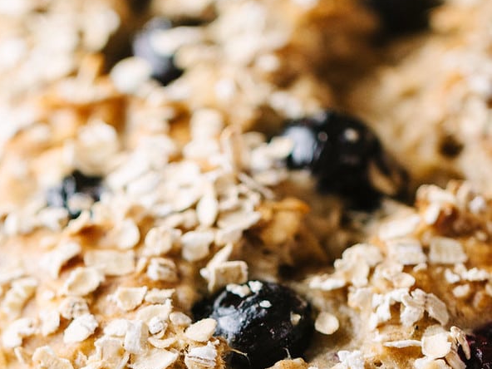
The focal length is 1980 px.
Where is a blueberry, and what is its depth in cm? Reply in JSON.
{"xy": [344, 158], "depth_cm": 22.4}
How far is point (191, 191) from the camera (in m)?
0.218
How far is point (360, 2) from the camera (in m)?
0.246
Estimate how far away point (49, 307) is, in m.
0.212
